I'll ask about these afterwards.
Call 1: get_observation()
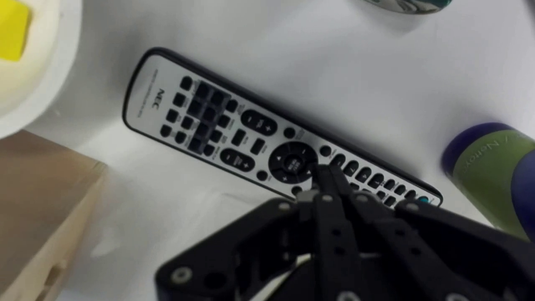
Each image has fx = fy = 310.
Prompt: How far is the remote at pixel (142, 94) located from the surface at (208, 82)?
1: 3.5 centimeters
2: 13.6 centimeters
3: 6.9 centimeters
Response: 1

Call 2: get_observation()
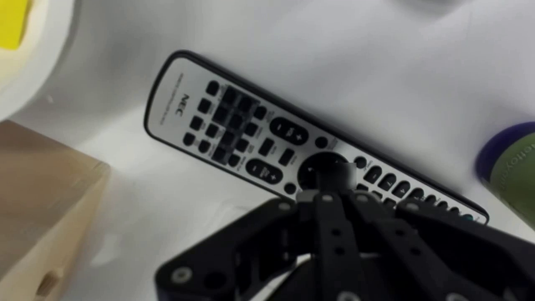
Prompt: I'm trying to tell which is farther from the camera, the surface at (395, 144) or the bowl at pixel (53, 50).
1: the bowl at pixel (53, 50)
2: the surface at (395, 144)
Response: 2

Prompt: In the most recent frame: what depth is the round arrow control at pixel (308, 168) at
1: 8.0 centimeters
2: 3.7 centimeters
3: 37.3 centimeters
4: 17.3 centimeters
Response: 4

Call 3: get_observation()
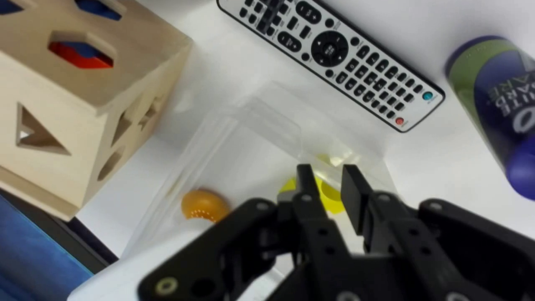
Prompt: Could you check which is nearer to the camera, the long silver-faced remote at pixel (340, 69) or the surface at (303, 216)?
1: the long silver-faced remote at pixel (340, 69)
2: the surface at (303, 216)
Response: 2

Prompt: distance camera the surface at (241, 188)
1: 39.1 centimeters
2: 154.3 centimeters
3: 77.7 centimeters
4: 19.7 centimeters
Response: 1

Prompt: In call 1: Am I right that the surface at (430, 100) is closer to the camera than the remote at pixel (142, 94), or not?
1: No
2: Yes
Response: 1

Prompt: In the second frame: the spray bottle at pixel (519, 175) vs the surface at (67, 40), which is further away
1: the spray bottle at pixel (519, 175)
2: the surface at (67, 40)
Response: 1

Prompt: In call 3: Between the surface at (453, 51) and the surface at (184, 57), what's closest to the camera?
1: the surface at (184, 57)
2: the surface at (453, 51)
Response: 2

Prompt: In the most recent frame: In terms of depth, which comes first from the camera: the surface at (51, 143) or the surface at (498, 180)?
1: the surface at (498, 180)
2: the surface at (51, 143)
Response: 2

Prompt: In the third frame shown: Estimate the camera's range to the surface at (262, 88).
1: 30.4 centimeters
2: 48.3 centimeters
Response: 1

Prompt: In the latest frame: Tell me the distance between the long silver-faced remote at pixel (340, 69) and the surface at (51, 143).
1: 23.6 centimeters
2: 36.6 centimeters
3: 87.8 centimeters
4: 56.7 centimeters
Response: 1

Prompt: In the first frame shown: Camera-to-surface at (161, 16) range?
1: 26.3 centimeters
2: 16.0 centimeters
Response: 2

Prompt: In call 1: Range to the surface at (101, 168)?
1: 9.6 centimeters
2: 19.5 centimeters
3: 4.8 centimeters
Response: 2

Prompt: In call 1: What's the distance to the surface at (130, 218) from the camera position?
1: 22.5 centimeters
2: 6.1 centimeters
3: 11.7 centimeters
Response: 1

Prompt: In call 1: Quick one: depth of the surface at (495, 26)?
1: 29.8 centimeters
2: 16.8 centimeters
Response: 2

